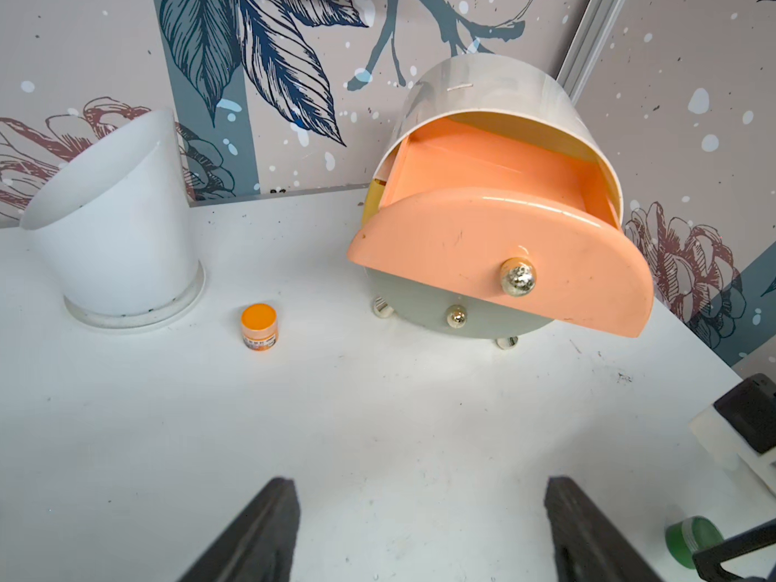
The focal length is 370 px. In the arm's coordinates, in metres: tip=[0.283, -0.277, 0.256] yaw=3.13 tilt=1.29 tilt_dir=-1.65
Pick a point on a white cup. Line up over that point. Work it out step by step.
White cup: pixel (119, 232)
Spot straight below the gripper: below the picture
Gap right in the picture: about -0.209 m
Gap up in the picture: about 0.196 m
Picture right, in the arm's axes = (cos(yaw), sin(yaw)) = (cos(3.13), sin(3.13)) = (-1.000, 0.012)
Picture up, in the arm's axes = (-sin(yaw), cos(yaw)) = (-0.012, -1.000)
Move = gap right * picture right + gap up * picture up = -0.209 * (-1.000, 0.012) + 0.196 * (-0.012, -1.000) = (0.207, -0.199) m
Goal = tip + move = (0.283, -0.277) + (0.207, -0.199) = (0.490, -0.476) m
Length of the move = sqrt(0.207^2 + (-0.199)^2) = 0.287 m
Lined up before moving (within 0.02 m)? 0.287 >= 0.02, so no
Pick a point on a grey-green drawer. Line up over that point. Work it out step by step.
Grey-green drawer: pixel (417, 313)
Spot straight below the gripper: below the picture
Gap right in the picture: about 0.043 m
Gap up in the picture: about 0.245 m
Picture right, in the arm's axes = (cos(yaw), sin(yaw)) = (cos(3.13), sin(3.13)) = (-1.000, 0.012)
Picture up, in the arm's axes = (-sin(yaw), cos(yaw)) = (-0.012, -1.000)
Move = gap right * picture right + gap up * picture up = 0.043 * (-1.000, 0.012) + 0.245 * (-0.012, -1.000) = (-0.046, -0.244) m
Goal = tip + move = (0.283, -0.277) + (-0.046, -0.244) = (0.237, -0.521) m
Length of the move = sqrt((-0.046)^2 + (-0.244)^2) = 0.248 m
Lined up before moving (within 0.02 m)? 0.248 >= 0.02, so no
